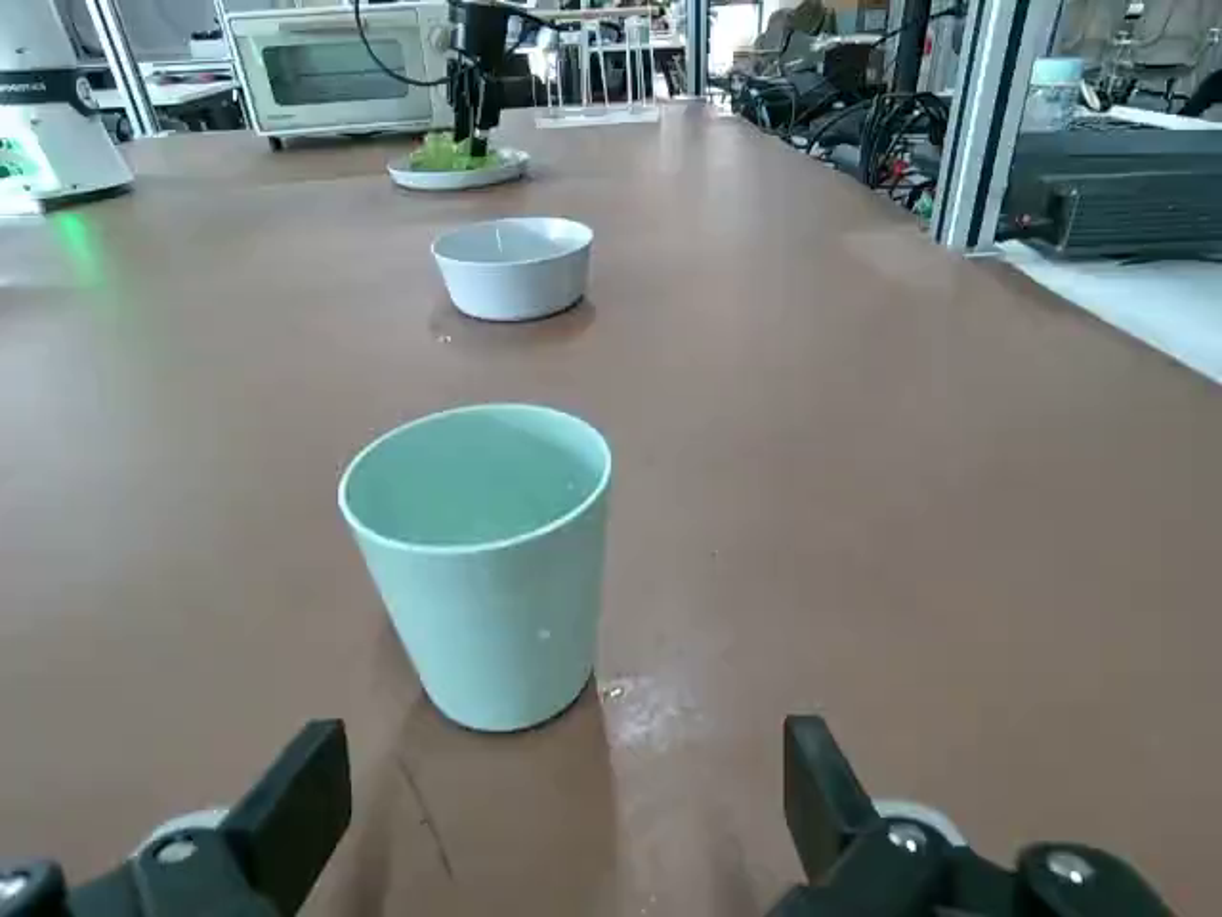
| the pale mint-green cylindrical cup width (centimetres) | 6.7 |
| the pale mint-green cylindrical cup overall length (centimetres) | 10.0 |
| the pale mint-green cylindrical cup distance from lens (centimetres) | 25.6 |
